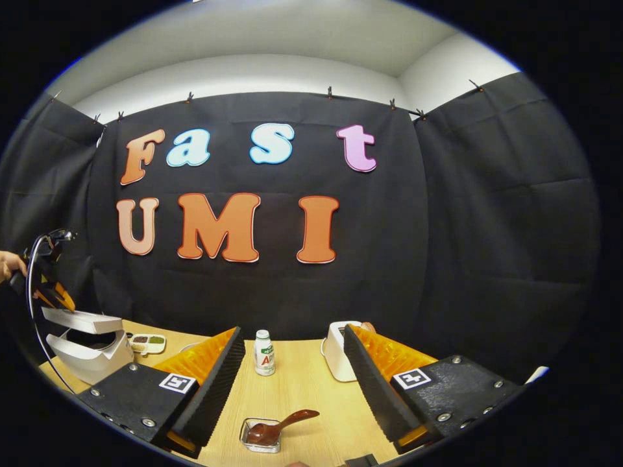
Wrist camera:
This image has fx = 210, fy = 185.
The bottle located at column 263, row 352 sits 477 millimeters from the camera.
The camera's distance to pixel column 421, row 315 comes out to 829 millimeters.
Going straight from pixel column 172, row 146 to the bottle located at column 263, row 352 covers 1033 millimeters.
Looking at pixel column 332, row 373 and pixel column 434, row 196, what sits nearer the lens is pixel column 332, row 373.
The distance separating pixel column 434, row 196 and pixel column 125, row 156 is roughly 1584 millimeters.
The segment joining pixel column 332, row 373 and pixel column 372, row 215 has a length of 697 millimeters.
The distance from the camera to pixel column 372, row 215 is 854 millimeters.
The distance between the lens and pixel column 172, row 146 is 735 millimeters.
